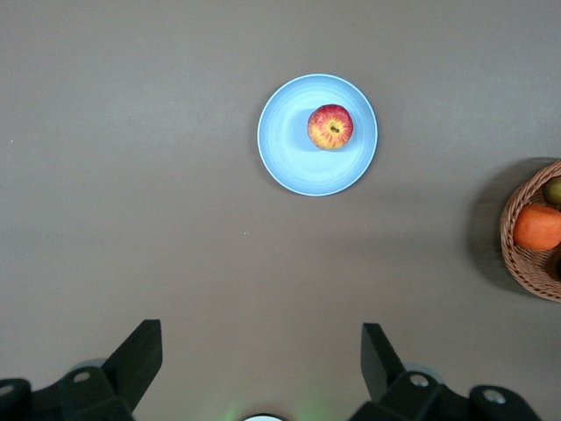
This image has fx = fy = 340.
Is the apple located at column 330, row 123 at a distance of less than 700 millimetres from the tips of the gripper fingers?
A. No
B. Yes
B. Yes
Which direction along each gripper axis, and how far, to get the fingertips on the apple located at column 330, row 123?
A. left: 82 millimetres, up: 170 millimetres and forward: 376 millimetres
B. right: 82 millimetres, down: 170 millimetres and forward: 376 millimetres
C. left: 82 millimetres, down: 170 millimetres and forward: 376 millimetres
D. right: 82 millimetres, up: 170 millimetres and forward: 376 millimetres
D. right: 82 millimetres, up: 170 millimetres and forward: 376 millimetres
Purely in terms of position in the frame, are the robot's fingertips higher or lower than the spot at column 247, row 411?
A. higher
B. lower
A. higher
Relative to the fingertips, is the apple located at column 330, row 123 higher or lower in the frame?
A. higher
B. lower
A. higher
